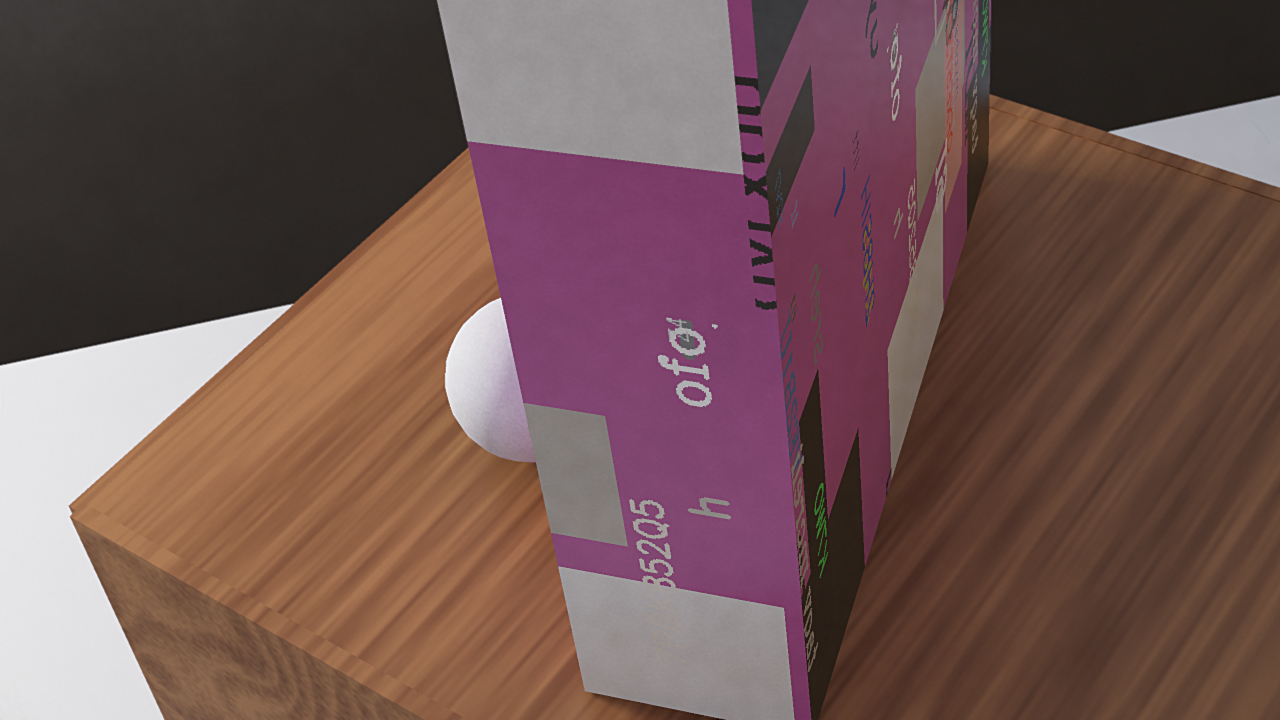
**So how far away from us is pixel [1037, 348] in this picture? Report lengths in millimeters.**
Pixel [1037, 348] sits about 531 mm away.

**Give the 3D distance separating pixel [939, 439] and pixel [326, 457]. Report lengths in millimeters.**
Around 159 mm.

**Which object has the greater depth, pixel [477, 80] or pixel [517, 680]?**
That would be pixel [517, 680].

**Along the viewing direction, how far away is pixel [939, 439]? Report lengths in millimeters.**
It's about 512 mm away.

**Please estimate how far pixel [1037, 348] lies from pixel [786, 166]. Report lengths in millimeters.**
Estimated: 199 mm.

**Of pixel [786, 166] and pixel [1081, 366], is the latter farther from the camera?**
yes

